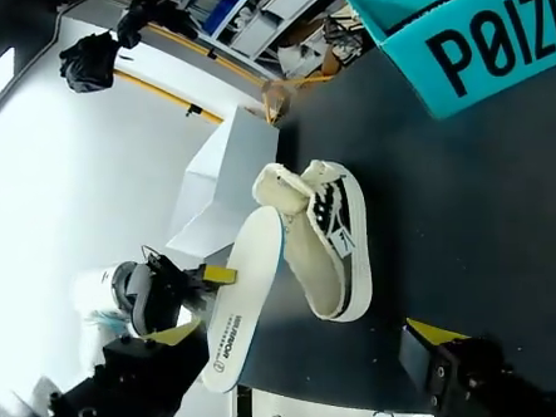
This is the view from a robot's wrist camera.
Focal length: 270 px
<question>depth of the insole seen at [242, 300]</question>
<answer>It's roughly 286 mm from the lens.</answer>
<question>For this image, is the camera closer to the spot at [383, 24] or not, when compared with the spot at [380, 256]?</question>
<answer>No.</answer>
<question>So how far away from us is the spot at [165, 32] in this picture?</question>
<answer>About 1601 mm from the camera.</answer>
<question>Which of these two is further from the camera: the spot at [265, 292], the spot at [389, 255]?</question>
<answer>The spot at [389, 255] is further away.</answer>
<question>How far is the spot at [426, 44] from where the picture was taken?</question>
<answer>Around 220 mm.</answer>
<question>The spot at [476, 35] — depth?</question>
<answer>I'd say 186 mm.</answer>
